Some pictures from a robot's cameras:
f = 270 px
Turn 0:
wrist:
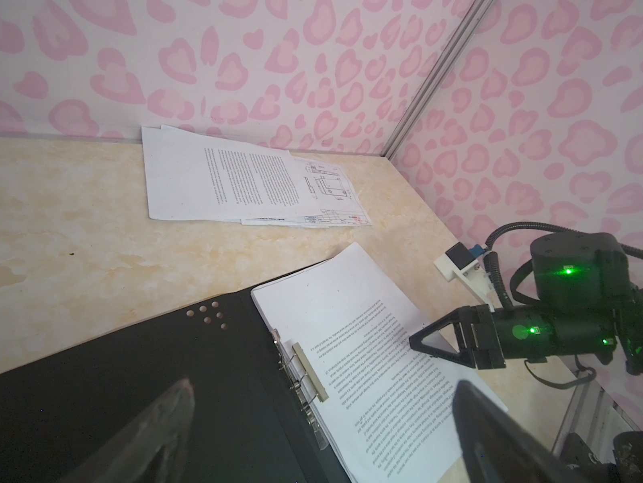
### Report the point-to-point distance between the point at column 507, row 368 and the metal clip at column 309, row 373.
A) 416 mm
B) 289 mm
A

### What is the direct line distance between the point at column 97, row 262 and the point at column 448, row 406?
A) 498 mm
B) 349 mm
A

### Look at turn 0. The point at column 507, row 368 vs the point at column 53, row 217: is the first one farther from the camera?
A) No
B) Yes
B

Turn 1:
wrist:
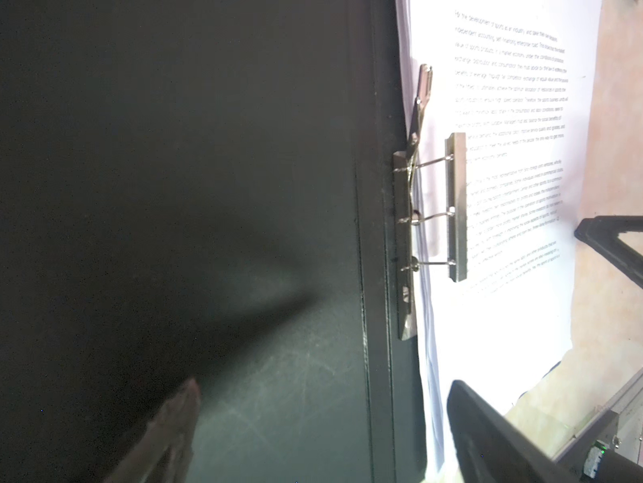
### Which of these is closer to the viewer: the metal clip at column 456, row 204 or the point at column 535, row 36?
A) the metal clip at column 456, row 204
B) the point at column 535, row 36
A

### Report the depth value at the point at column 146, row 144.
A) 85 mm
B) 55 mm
A

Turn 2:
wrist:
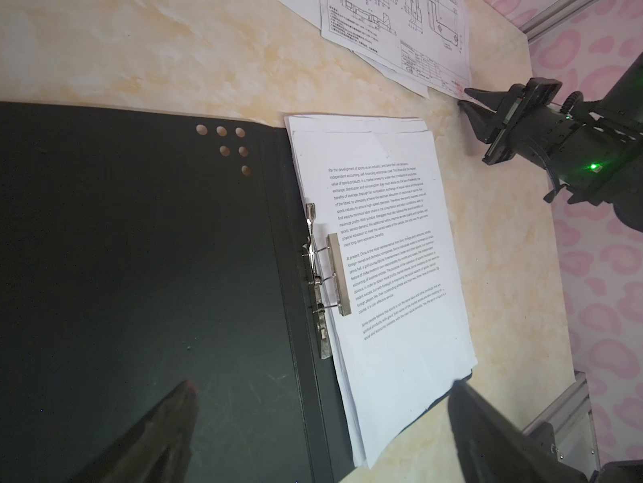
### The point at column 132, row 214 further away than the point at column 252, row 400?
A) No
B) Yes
A

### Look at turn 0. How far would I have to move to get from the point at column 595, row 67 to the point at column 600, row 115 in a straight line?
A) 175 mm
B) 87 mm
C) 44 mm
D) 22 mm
B

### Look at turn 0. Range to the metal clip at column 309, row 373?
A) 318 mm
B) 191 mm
A

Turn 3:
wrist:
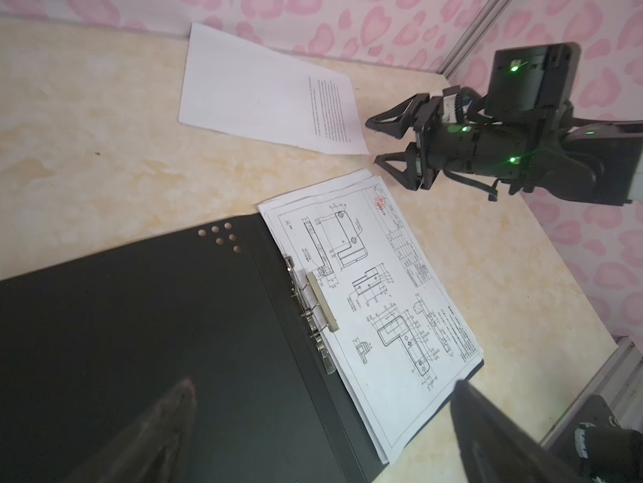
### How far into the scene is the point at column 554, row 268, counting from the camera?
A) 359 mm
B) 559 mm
B

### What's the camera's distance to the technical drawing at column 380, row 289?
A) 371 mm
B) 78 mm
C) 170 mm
A

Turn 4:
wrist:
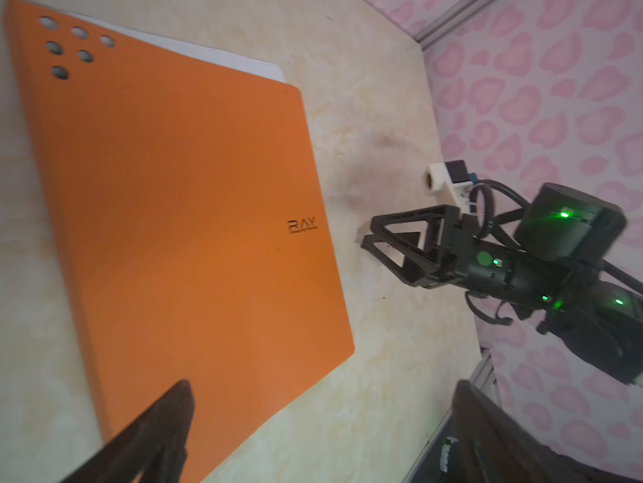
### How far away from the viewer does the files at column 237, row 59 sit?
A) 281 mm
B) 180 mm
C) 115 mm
A

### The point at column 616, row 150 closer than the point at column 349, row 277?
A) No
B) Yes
A

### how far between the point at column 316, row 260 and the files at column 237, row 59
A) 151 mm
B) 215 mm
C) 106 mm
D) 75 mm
B

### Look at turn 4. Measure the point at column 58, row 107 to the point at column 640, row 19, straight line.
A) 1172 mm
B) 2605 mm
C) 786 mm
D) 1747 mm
C

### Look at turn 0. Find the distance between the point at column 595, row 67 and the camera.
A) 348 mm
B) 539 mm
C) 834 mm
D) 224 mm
B

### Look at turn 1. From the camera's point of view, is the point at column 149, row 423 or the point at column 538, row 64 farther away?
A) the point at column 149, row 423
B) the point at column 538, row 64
B

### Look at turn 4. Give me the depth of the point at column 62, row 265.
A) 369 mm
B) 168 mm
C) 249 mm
B

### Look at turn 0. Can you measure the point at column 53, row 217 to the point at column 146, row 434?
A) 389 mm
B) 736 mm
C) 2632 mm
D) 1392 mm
A

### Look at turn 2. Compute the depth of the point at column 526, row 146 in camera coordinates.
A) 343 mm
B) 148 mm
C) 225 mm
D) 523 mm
A

